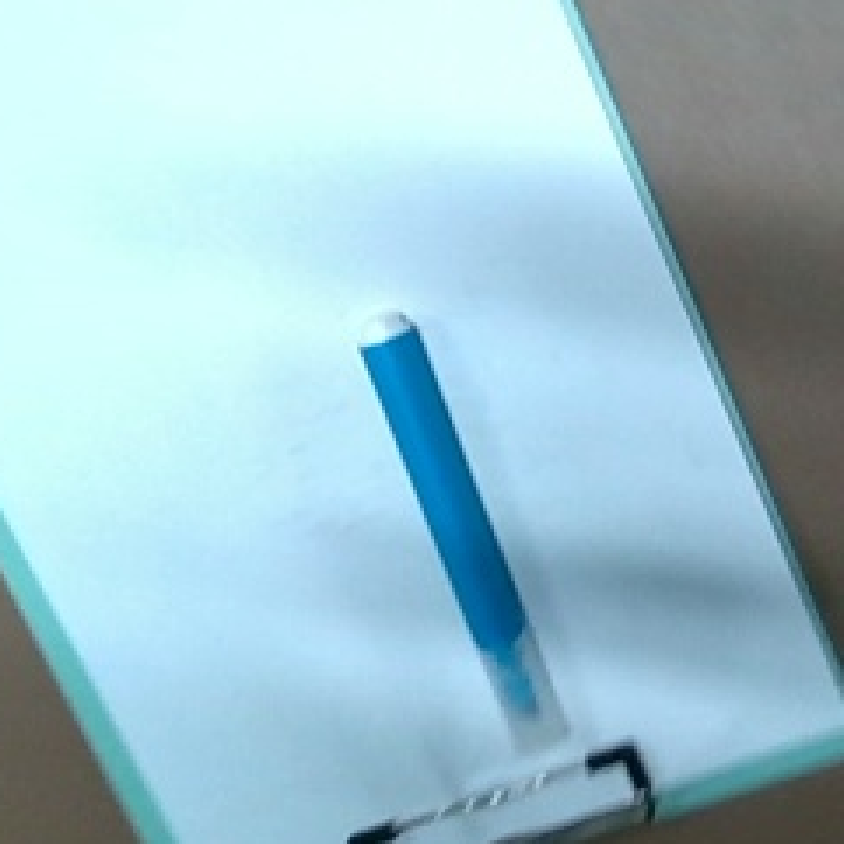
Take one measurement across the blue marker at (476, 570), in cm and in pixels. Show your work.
Real size ≈ 13.3 cm
Edges: (380, 316), (540, 739)
Size in pixels = √((540 - 380)² + (739 - 316)²) = 452 px
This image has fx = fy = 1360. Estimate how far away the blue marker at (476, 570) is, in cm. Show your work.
Distance = focal length × real size / size in pixels = 1360 × 13.3 / 452 = 40.0 cm
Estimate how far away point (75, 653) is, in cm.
41.3
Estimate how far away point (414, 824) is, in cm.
41.1
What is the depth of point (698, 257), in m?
0.367
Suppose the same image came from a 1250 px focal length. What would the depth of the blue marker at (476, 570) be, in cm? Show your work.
Distance = focal length × real size / size in pixels = 1250 × 13.3 / 452 = 36.8 cm
